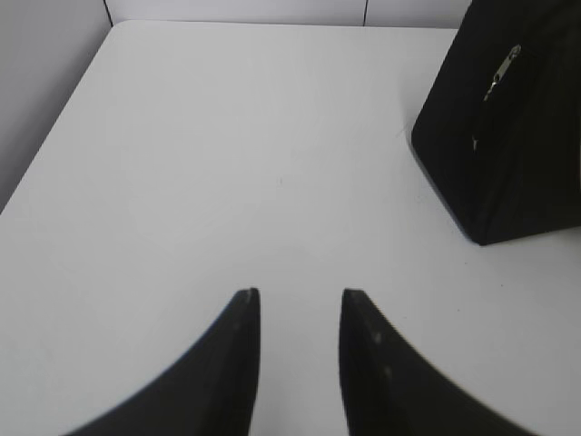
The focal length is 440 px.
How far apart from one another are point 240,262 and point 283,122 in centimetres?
18.0

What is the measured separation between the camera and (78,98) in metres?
0.48

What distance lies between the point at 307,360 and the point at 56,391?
15.2cm

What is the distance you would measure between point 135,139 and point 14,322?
0.20m

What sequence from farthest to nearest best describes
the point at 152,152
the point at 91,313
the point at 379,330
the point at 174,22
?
the point at 174,22, the point at 152,152, the point at 91,313, the point at 379,330

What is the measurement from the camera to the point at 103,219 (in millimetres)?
361

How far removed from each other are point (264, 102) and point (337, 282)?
0.778ft

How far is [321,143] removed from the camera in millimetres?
436

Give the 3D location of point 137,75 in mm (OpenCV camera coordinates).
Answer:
(-177, -148, 512)

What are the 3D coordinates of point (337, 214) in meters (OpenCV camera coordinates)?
(0.037, 0.008, 0.372)

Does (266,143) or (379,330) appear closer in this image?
(379,330)

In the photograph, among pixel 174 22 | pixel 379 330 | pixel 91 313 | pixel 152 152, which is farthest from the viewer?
pixel 174 22

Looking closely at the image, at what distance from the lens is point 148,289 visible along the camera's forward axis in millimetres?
317

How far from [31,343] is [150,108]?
262 millimetres

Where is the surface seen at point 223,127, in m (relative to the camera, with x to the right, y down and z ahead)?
(-0.070, -0.079, 0.449)

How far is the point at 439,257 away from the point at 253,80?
294mm

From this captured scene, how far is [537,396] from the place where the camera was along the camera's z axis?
274mm

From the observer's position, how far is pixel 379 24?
2.074ft

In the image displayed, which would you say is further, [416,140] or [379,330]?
[416,140]

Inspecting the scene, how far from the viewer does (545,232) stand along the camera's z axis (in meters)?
0.36

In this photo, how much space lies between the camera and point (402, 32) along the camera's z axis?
0.60 meters

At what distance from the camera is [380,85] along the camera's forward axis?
51.0 centimetres
